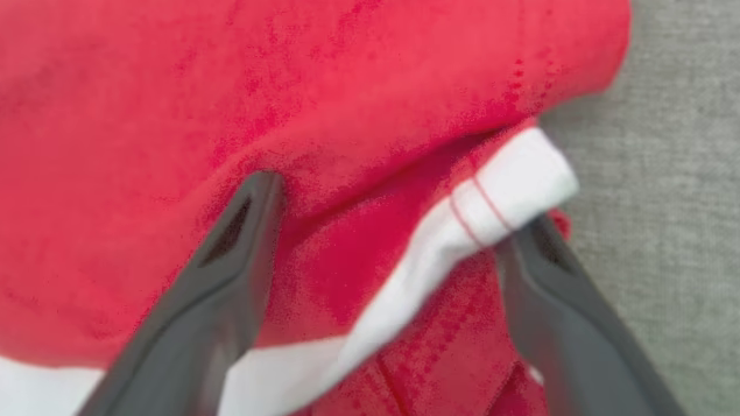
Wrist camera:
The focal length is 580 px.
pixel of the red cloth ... (171, 48)
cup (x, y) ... Can't see any cup
